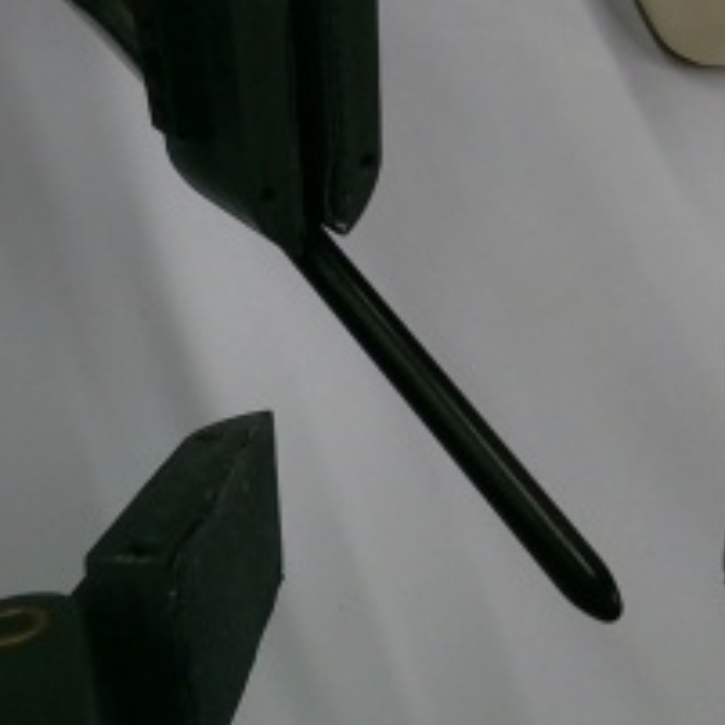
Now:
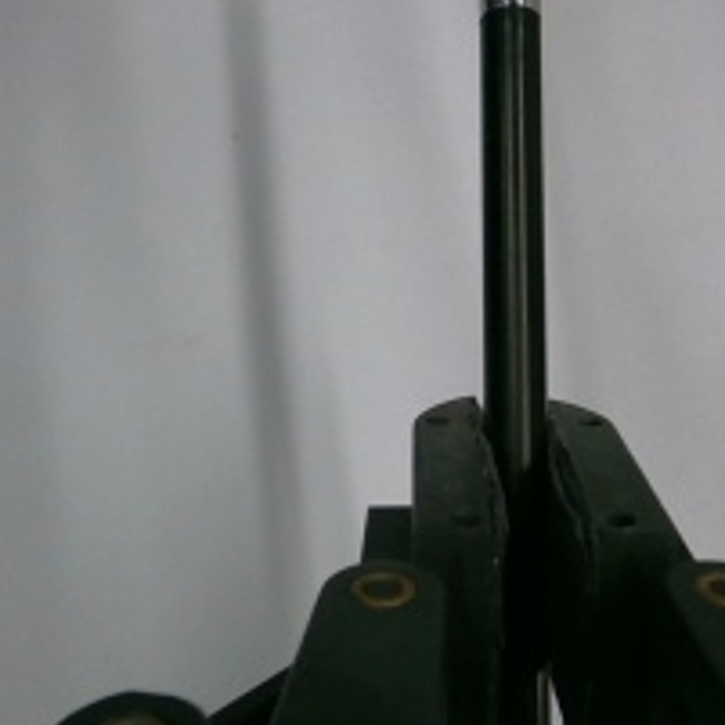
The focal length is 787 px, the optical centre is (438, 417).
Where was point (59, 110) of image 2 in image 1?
out of view
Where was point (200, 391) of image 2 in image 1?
hidden
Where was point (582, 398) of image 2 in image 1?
hidden
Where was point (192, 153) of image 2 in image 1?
[109, 336]
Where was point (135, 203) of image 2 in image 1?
[66, 389]
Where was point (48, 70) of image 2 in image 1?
out of view
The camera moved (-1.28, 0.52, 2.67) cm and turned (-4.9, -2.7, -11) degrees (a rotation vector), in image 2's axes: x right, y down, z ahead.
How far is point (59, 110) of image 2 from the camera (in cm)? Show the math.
Same point in image 1: out of view, so can't triangulate
Estimated depth ≈ 15.2 cm
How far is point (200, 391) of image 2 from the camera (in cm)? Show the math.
Same point in image 1: hidden, so can't triangulate
Estimated depth ≈ 15.0 cm
